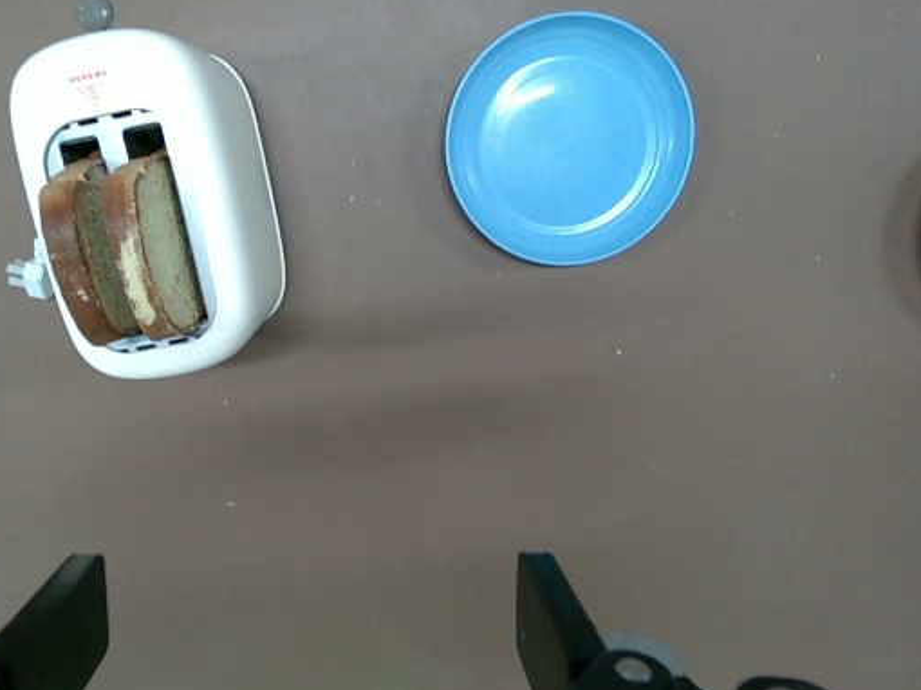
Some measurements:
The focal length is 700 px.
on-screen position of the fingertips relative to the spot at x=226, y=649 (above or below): above
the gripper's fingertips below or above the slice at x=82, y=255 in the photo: below
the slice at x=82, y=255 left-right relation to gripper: left
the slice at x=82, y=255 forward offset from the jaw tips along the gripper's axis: 226 mm
